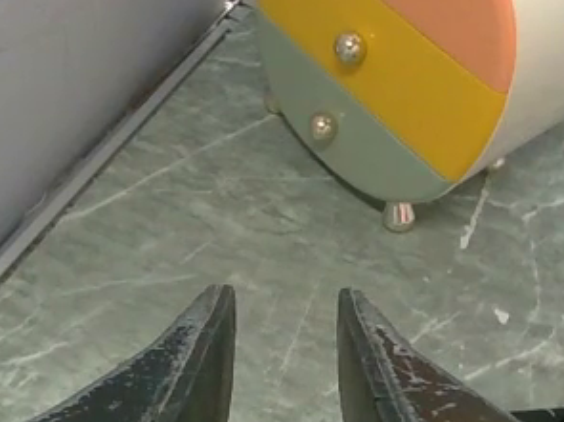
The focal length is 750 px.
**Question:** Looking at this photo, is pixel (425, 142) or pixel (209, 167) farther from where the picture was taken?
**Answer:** It would be pixel (209, 167).

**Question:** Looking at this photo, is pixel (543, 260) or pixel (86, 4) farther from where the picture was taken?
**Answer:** It would be pixel (543, 260).

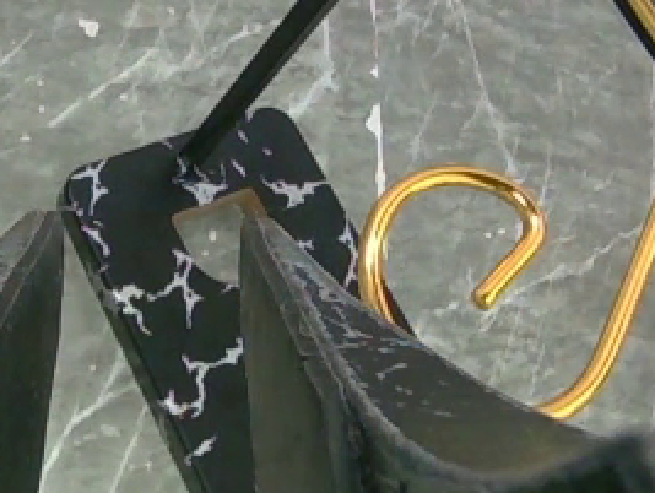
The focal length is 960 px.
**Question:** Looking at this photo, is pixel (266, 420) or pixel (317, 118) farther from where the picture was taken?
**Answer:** It would be pixel (317, 118).

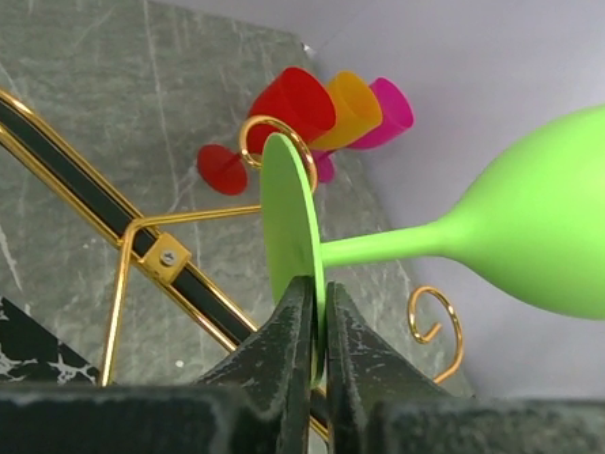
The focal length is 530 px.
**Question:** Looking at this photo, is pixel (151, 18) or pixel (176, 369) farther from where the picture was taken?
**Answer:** It would be pixel (151, 18).

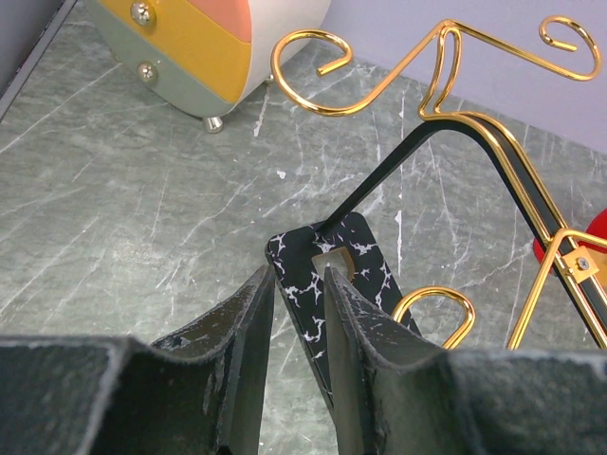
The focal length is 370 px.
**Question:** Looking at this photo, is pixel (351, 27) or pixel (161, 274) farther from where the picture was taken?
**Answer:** It would be pixel (351, 27).

